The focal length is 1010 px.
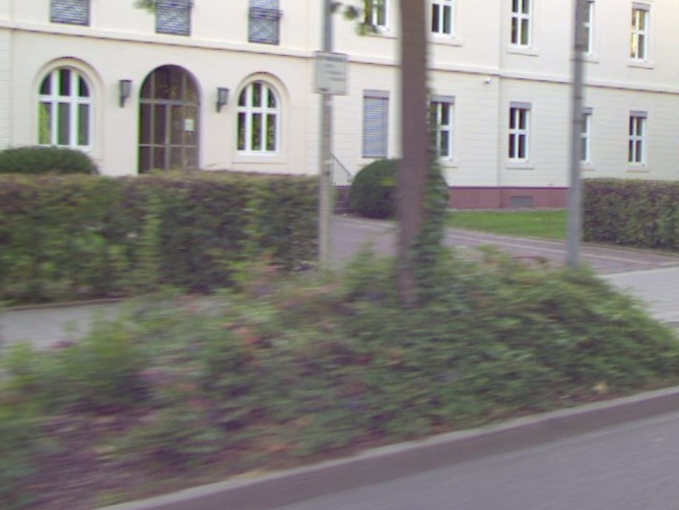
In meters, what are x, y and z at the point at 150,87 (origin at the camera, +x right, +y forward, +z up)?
(-5.07, 27.64, 4.37)

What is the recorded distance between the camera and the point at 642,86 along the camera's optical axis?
37855 millimetres

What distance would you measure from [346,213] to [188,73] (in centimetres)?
606

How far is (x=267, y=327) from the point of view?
617 centimetres

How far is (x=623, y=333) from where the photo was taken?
7.15 m

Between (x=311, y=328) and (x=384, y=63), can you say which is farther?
(x=384, y=63)

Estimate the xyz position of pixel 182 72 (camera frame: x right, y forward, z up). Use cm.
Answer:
(-429, 2806, 485)

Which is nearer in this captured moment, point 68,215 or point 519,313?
point 519,313

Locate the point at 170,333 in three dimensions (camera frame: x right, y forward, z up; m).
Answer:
(-1.02, 6.31, -0.45)

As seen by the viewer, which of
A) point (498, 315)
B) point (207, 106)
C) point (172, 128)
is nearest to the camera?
point (498, 315)

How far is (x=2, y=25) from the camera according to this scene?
2518 centimetres

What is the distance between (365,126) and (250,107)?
381 centimetres

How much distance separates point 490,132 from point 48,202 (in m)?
24.7

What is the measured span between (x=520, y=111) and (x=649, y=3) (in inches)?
303

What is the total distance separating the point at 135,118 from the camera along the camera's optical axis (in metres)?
33.2

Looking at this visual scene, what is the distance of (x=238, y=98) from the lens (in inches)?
1146

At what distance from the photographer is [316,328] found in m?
6.56

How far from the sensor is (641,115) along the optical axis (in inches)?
1516

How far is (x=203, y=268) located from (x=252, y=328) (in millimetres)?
5736

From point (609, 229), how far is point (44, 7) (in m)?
15.2

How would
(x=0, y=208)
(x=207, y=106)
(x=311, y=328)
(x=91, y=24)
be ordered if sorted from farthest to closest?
(x=207, y=106)
(x=91, y=24)
(x=0, y=208)
(x=311, y=328)

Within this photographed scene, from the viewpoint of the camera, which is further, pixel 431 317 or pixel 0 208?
pixel 0 208

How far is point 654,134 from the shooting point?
3838 cm
